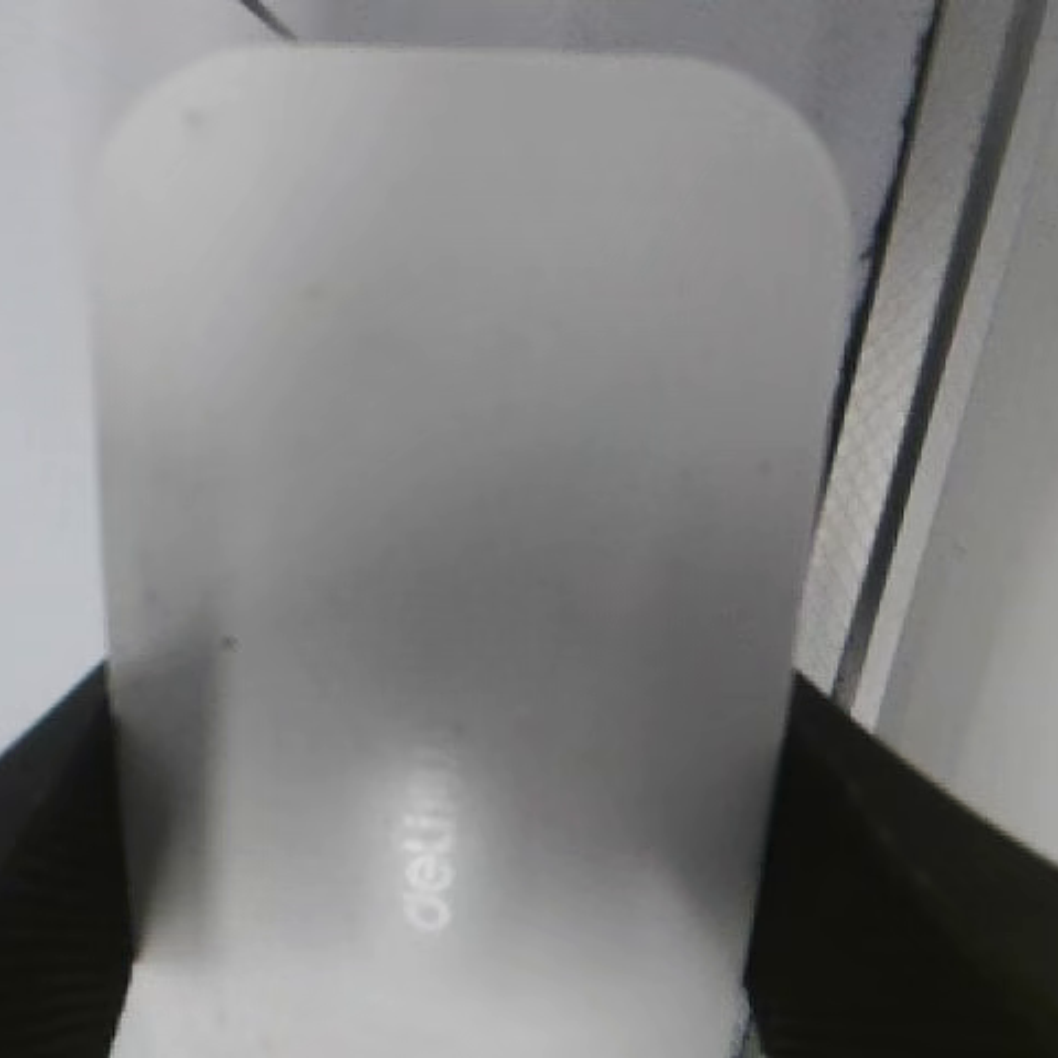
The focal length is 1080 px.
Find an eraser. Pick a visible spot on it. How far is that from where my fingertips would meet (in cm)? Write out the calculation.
Where the fingertips would meet: pixel (433, 715), depth ≈ 12.1 cm
Eraser: pixel (459, 530), depth ≈ 9.0 cm
Forward = object depth − fingertip depth = 9.0 − 12.1 = -3.1 cm
Right of the fingertips ≈ 0.2 cm
Down from the fingertips ≈ -2.2 cm
Straight-line distance = √(forward² + right² + down²) = √((-3.1)² + 0.2² + (-2.2)²) = 3.8 cm
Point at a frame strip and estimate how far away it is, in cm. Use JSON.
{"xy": [935, 439], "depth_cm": 16.6}
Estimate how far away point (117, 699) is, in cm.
10.1
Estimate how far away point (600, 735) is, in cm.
9.5
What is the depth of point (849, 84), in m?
0.150
